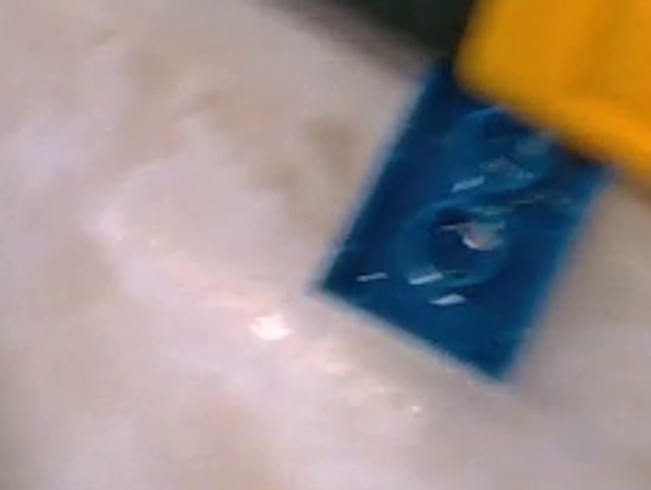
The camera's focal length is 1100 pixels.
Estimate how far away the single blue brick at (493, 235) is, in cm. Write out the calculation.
Actual size ~ 3.0 cm
Edge pixels: (378, 175), (558, 269)
Size in the image = sqrt((558 - 378)**2 + (269 - 175)**2) = 203 px
Depth = focal length * actual size / size in the image = 1100 * 3.0 / 203 = 16.3 cm
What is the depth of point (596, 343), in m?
0.177
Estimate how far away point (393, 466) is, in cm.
18.0
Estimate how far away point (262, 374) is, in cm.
18.6
